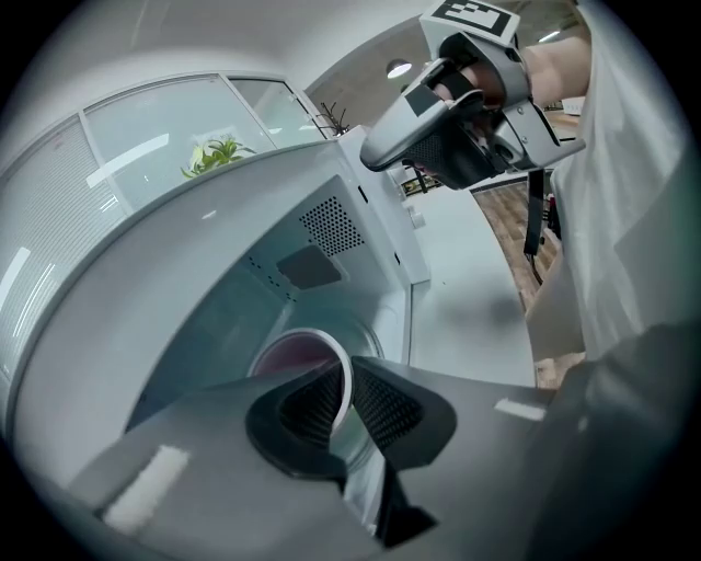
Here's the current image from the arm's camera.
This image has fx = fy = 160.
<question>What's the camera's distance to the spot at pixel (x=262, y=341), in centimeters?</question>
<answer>29.1</answer>
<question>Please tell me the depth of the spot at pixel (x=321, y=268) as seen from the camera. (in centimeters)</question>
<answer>24.8</answer>
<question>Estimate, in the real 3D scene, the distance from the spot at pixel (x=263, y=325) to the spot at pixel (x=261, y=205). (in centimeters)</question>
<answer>29.5</answer>
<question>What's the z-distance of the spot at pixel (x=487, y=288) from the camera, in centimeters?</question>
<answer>20.6</answer>
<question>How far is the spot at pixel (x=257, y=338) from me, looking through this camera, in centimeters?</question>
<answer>28.7</answer>
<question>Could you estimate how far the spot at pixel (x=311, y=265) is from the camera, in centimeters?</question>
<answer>25.1</answer>
